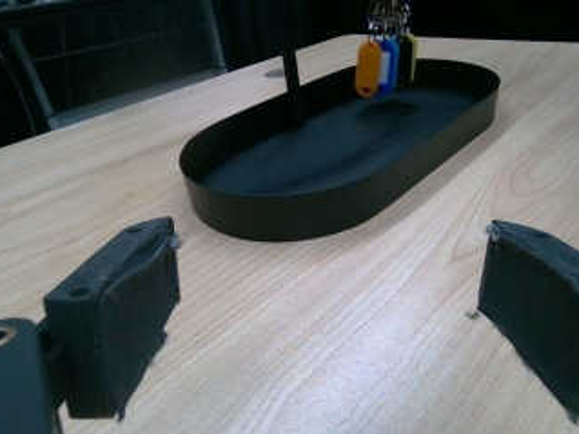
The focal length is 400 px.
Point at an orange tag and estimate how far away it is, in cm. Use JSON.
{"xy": [369, 55], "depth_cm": 35.5}
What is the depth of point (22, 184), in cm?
35.0
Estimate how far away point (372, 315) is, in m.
0.177
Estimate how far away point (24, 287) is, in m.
0.227
